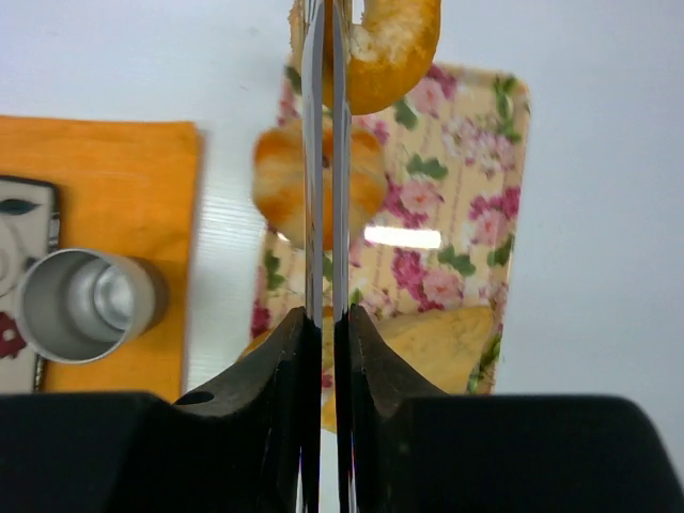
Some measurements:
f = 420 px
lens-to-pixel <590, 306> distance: 38 centimeters
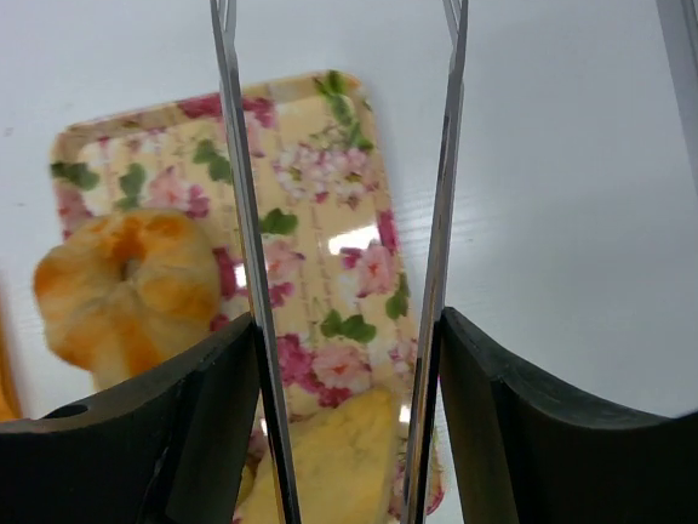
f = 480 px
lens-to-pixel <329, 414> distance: 28 centimeters
